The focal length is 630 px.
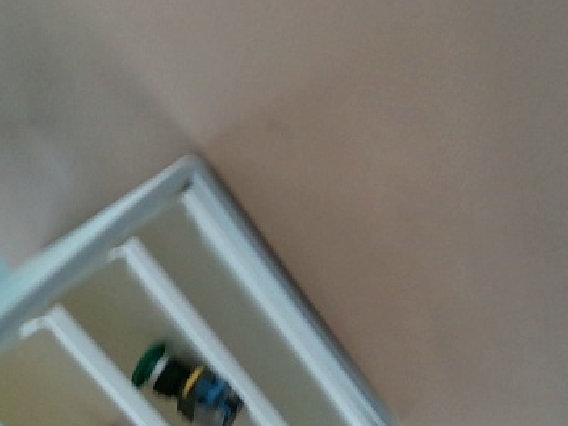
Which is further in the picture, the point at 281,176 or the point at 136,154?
the point at 136,154

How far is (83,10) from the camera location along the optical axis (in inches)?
17.40

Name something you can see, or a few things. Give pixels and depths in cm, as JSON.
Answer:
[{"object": "green-capped button", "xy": [186, 391], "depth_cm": 42.8}]

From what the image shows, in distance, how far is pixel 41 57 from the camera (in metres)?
0.499

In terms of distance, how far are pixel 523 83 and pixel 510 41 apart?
0.021 meters

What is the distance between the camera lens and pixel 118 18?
0.428 meters

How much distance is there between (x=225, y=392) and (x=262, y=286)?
85 mm

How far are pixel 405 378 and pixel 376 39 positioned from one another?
26.3 cm

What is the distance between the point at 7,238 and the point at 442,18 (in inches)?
23.92

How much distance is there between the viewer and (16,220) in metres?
0.698

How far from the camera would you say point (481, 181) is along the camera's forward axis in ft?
1.121

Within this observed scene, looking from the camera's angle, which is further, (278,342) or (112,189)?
(112,189)

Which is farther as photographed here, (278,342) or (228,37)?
(278,342)

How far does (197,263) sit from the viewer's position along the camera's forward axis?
1.539 feet

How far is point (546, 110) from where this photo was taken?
30.1cm

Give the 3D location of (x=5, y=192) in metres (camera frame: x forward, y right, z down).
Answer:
(0.673, -0.301, -0.021)

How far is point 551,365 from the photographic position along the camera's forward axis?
38.5 centimetres

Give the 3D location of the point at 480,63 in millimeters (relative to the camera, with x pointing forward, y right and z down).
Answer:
(306, 95, -72)
